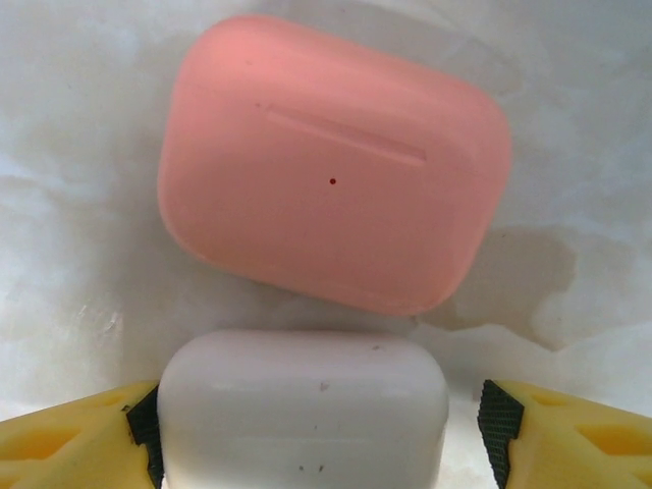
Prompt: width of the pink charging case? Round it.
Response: Roughly 0.06 m.

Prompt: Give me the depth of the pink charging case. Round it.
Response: I'd estimate 0.06 m.

